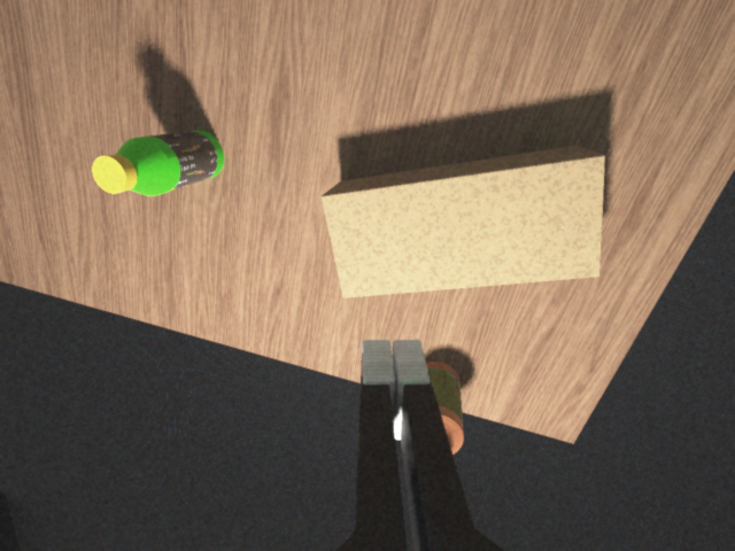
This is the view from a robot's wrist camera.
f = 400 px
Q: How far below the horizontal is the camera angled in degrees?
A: 65°
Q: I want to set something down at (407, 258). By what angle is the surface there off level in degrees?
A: 0°
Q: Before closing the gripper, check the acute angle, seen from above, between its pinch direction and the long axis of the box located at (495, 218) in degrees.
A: 10°
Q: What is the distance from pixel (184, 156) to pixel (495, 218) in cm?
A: 29.6 centimetres
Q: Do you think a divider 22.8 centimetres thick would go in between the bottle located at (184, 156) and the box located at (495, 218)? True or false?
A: False
